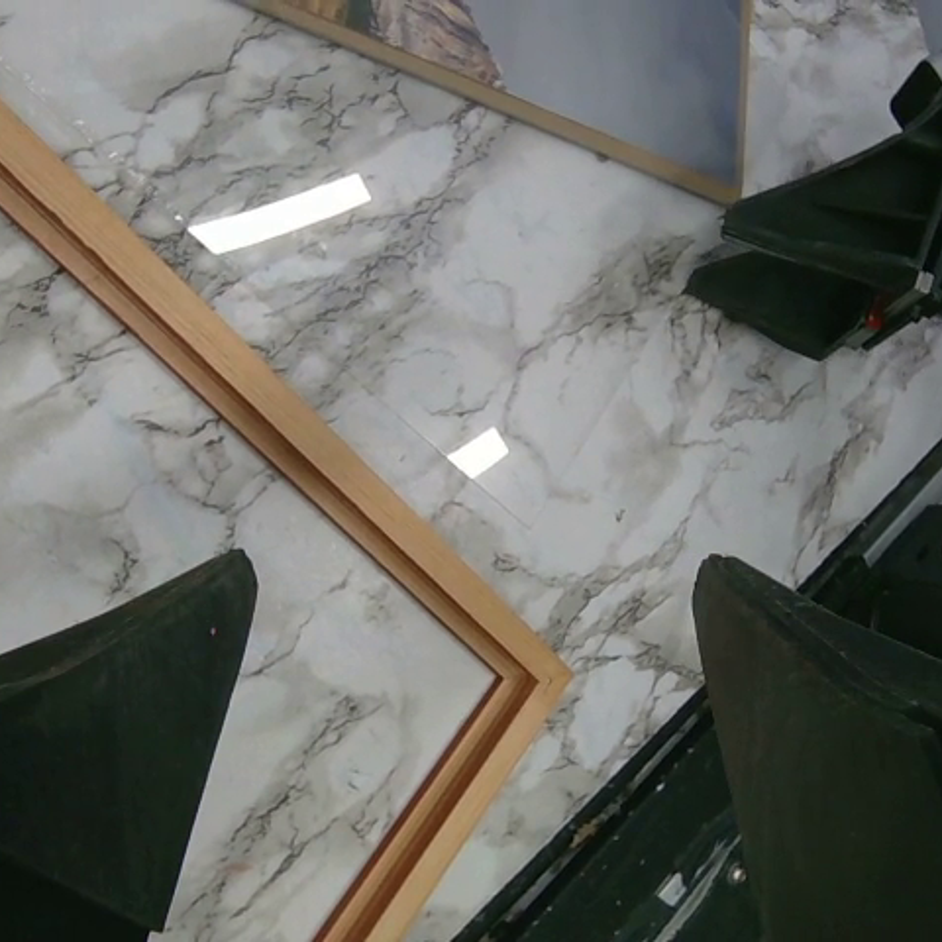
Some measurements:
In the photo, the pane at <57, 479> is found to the left of the gripper.
